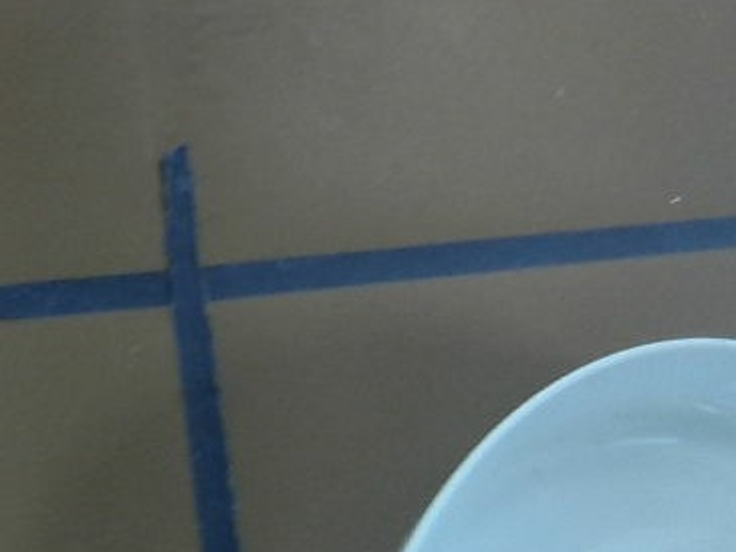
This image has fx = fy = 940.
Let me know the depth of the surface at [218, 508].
224 mm
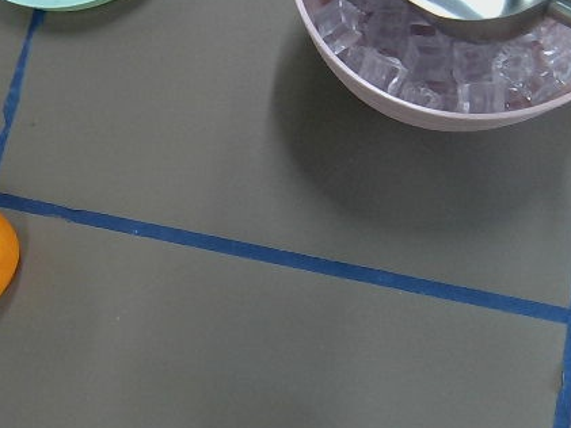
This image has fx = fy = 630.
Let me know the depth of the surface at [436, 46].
384 mm
